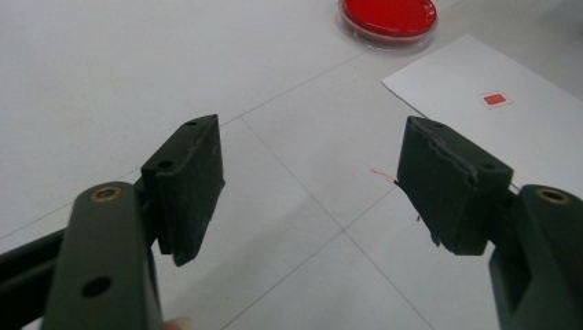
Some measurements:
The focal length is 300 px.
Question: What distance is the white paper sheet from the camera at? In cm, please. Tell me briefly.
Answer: From the lens, the white paper sheet is about 19.4cm away.

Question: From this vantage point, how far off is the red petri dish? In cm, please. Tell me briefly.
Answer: The red petri dish sits 22.5cm from the camera.

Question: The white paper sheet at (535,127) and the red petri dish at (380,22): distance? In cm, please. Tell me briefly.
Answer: Straight-line distance, the white paper sheet at (535,127) to the red petri dish at (380,22): 12.8cm.

